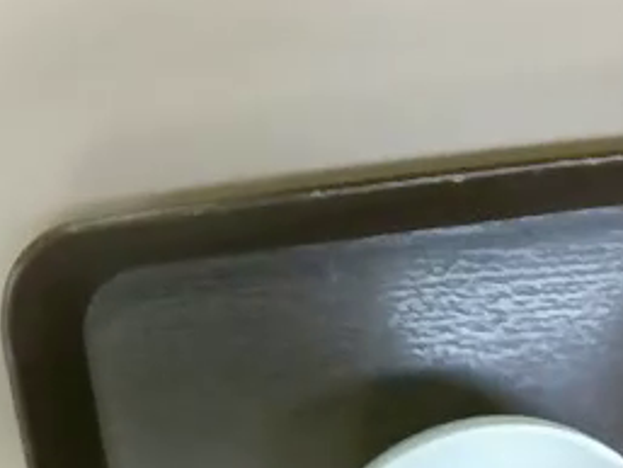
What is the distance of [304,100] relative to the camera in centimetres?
27.9

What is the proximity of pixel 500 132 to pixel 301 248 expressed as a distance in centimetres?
7.5

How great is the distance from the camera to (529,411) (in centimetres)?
28.6

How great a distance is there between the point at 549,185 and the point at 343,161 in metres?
0.066

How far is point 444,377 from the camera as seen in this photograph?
0.284m

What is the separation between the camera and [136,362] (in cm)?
28.0

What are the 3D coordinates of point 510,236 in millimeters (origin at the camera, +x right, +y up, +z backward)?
(65, 0, -281)

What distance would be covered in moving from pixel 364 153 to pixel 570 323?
8.9 cm

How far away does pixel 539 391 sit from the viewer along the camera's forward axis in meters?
0.286

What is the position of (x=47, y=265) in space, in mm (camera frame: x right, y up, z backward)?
(-80, -9, -258)

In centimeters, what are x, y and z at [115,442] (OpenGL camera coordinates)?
(-6.5, -6.9, -28.2)

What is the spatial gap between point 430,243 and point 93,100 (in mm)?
118

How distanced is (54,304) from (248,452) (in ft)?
0.262

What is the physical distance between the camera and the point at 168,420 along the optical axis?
0.282m

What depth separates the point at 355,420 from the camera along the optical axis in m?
0.284

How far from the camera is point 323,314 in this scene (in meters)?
0.281

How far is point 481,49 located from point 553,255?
0.234 feet

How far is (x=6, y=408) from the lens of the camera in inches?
11.14
